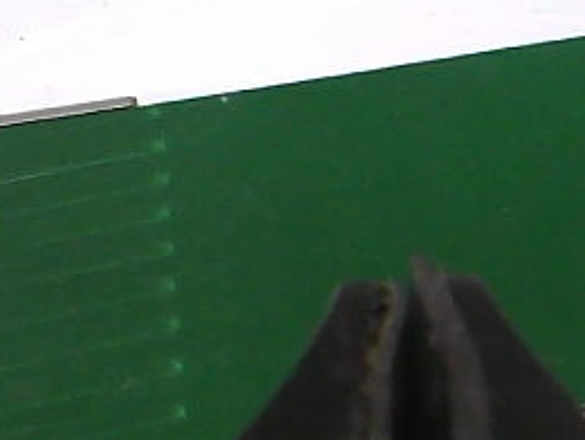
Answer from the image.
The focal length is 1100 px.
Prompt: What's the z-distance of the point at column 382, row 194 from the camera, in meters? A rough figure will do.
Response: 0.37 meters

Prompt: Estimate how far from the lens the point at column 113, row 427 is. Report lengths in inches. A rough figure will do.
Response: 13 inches

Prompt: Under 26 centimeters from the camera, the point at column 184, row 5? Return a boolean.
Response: false

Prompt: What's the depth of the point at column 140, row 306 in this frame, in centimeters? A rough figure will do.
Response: 35 centimeters

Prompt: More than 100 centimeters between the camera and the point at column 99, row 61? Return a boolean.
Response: false

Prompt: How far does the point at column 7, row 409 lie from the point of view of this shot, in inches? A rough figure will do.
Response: 13 inches

